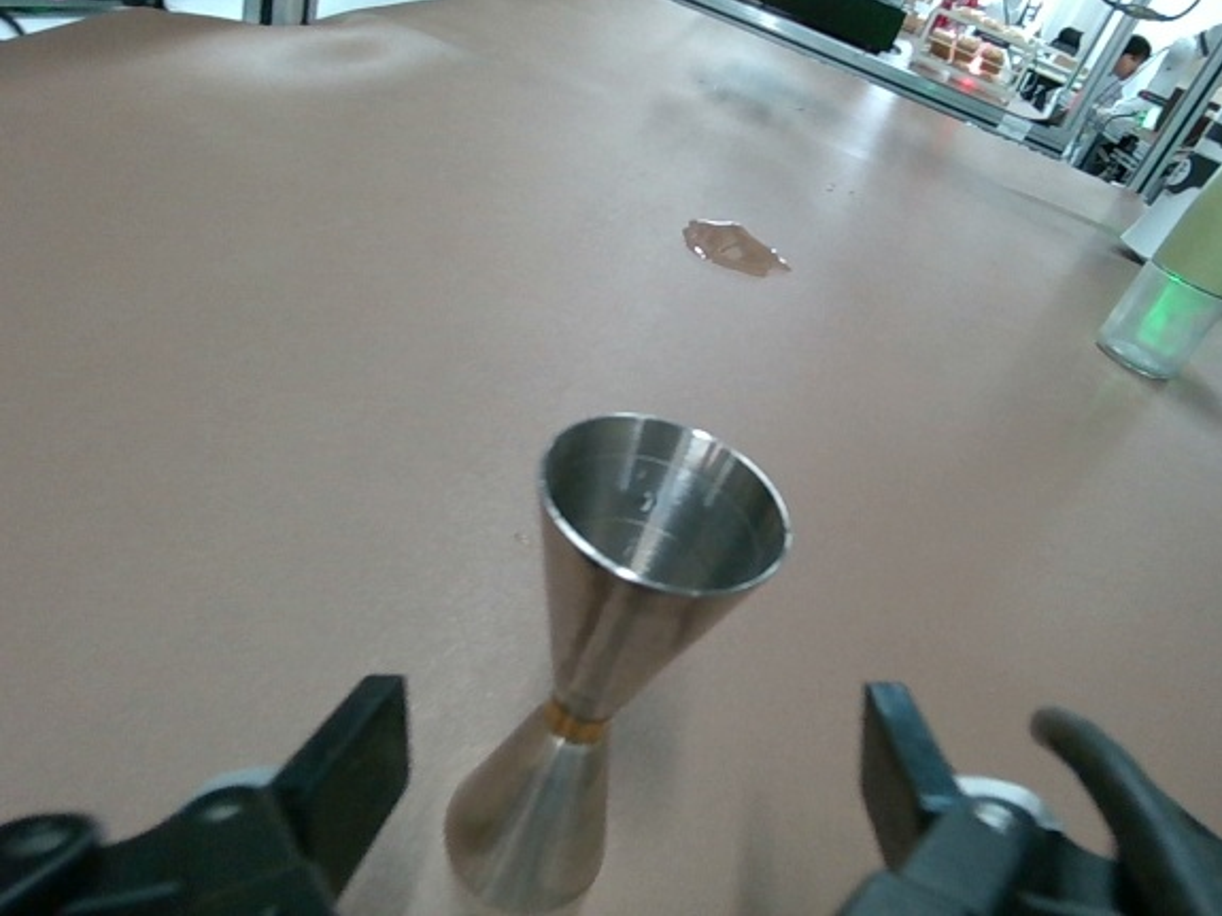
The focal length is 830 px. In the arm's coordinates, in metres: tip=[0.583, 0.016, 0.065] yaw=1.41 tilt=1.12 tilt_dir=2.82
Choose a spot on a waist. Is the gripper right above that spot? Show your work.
Waist: pixel (572, 717)
Going straight down, the gripper lands at: (634, 726)
Offset right in the image ≈ -0.011 m
Offset up in the image ≈ 0.010 m
Image right, in the arm's axes = (cos(yaw), sin(yaw)) = (cos(1.41), sin(1.41)) = (0.160, 0.987)
Image up, in the arm's axes = (-sin(yaw), cos(yaw)) = (-0.987, 0.160)
Move = offset right * image right + offset up * image up = -0.011 * (0.160, 0.987) + 0.010 * (-0.987, 0.160) = (-0.012, -0.009) m
Goal = tip + move = (0.583, 0.016) + (-0.012, -0.009) = (0.571, 0.007) m
Length of the move = sqrt((-0.012)^2 + (-0.009)^2) = 0.015 m
Lined up (within 0.02 m)? 0.015 < 0.02, so yes
